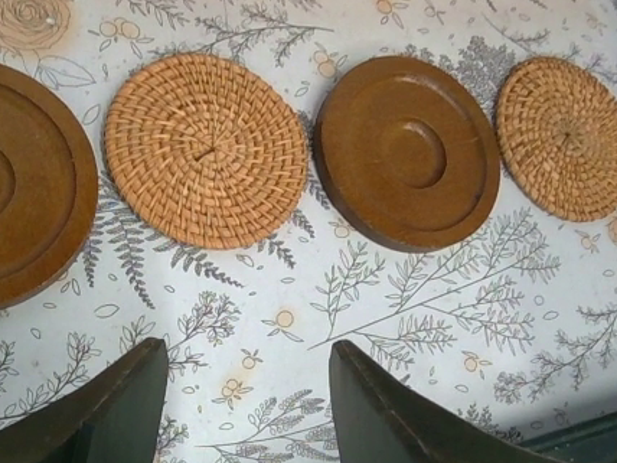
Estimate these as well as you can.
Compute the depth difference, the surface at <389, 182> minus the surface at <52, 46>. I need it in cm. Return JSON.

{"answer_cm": 4.2}

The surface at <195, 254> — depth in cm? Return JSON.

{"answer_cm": 25.8}

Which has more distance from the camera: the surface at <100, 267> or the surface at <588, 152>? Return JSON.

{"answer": "surface at <588, 152>"}

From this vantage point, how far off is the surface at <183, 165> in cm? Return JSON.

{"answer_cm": 26.2}

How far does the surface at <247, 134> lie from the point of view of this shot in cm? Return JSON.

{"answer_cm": 27.9}

